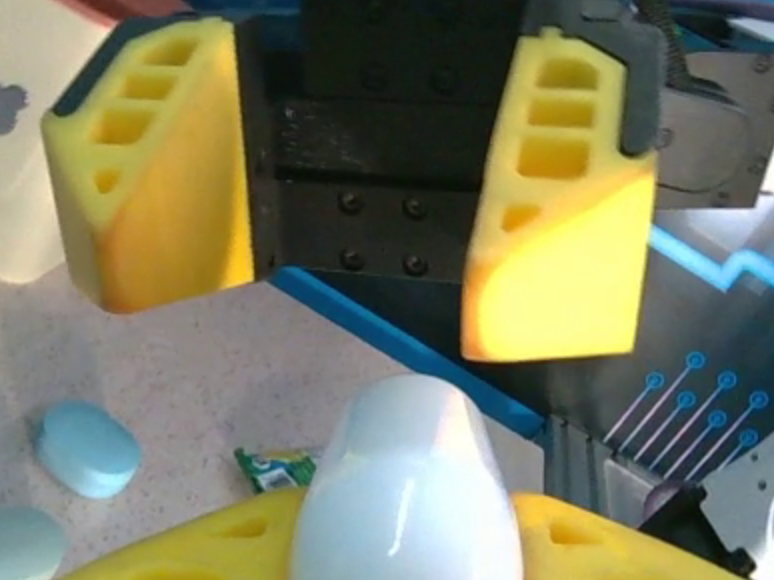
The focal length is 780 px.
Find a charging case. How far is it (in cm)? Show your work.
Location: (403, 557)
Edges: (291, 555), (521, 555)
Size in pixels = 521 - 291 = 230 px
Real size ≈ 2.0 cm
Depth = focal length · real size / size in pixels = 780 · 2.0 / 230 = 6.8 cm
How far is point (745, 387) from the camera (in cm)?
74.3
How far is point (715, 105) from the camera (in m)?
0.237
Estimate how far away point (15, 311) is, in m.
0.513
